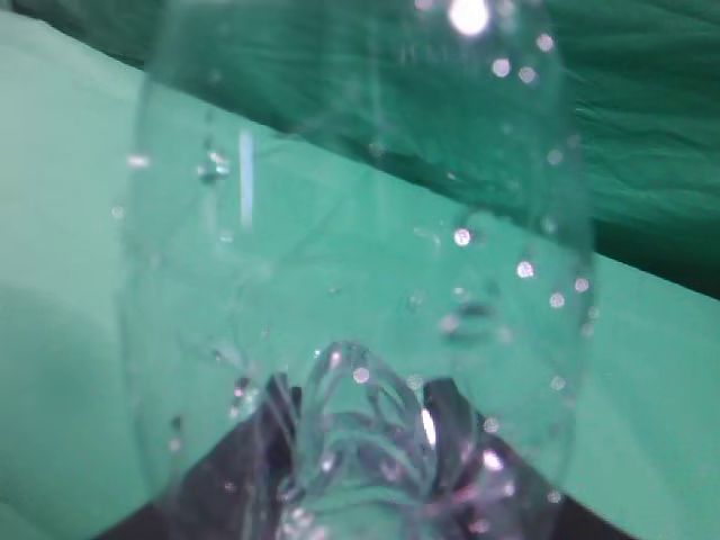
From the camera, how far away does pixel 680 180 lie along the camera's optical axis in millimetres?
381

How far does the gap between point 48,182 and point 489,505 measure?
1.565 ft

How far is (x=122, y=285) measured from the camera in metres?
0.373

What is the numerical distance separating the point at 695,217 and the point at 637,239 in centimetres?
4.3

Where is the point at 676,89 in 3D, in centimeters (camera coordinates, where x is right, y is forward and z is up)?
(19.6, 34.7, 10.0)

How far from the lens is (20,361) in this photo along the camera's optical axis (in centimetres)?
33.8

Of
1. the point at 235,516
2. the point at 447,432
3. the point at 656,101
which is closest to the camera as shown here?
the point at 235,516

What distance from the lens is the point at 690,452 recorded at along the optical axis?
308 mm

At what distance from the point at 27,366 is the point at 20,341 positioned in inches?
0.85

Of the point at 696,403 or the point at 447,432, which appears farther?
the point at 696,403

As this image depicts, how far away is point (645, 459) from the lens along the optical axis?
0.305 meters

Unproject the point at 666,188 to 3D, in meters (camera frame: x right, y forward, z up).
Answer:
(0.212, 0.389, 0.043)

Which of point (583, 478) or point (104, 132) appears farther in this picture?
point (104, 132)

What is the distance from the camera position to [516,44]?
1.365 ft

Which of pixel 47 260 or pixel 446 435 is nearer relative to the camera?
pixel 446 435

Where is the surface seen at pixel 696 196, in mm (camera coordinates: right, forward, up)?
(229, 381, 37)

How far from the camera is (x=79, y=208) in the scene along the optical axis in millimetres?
436

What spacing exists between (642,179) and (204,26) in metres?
0.387

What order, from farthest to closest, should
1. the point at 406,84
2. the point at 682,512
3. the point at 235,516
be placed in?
the point at 406,84, the point at 682,512, the point at 235,516

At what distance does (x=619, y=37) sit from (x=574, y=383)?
0.216m

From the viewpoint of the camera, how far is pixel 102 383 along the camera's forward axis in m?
0.330

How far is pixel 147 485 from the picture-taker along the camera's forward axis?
28.3cm

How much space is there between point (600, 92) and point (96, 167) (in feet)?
1.315
